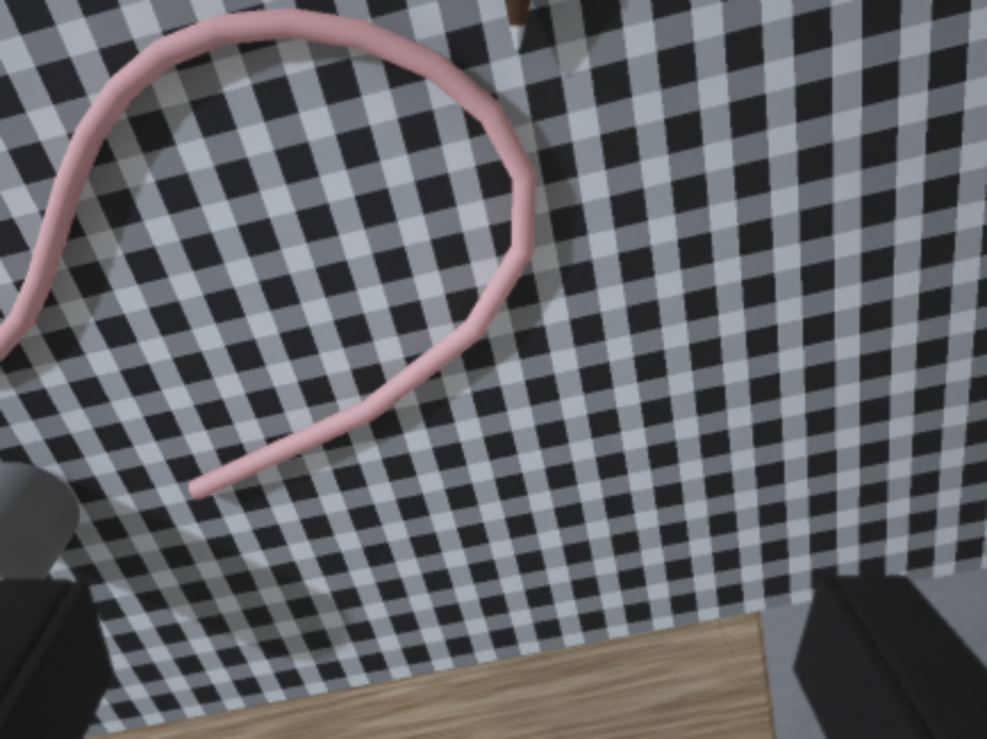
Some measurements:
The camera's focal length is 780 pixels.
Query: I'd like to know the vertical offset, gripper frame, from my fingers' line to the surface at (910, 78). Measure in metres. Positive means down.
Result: -0.045
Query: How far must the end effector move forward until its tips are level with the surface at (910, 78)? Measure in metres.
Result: 0.111
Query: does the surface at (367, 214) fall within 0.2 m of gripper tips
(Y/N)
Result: Y
